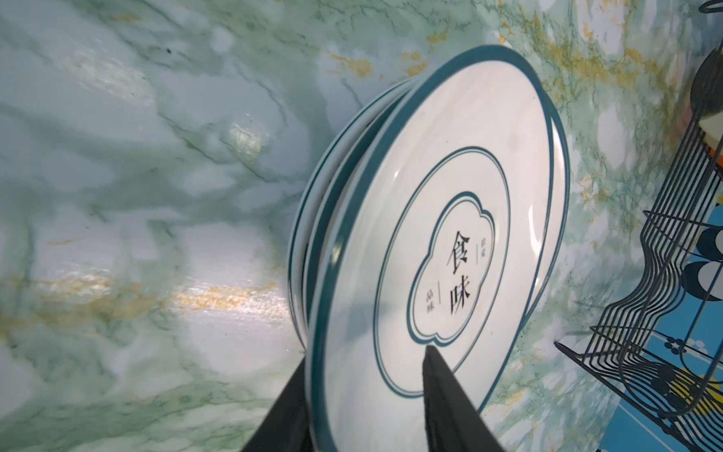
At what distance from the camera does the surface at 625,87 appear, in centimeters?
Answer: 24.9
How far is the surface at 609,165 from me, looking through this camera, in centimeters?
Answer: 27.7
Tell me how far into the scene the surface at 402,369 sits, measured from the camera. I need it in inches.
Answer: 5.4
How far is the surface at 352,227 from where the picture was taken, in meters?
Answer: 0.084
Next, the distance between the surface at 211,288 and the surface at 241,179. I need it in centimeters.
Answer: 4.9
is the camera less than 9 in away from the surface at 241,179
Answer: yes
